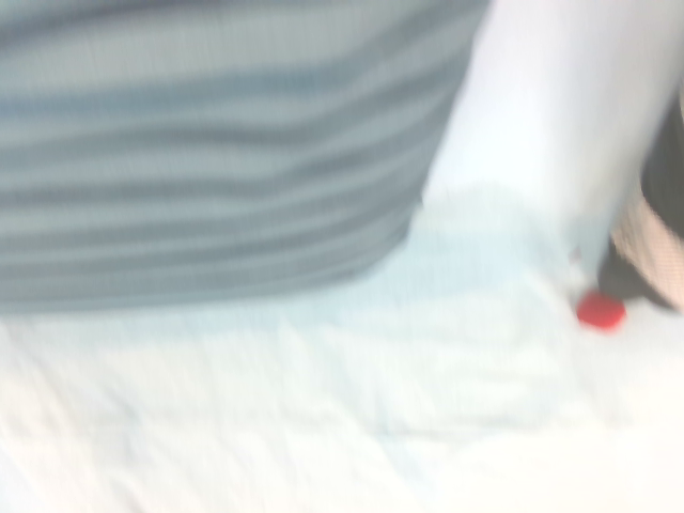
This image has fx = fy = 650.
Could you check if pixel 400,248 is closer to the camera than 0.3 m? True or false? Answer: False.
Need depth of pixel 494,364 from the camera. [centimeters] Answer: 51.0 cm.
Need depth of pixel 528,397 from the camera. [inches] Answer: 20.0 in.
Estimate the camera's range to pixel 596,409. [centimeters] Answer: 50.6 cm.
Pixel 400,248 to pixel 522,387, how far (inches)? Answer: 5.7 in.
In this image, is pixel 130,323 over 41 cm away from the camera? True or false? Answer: True.
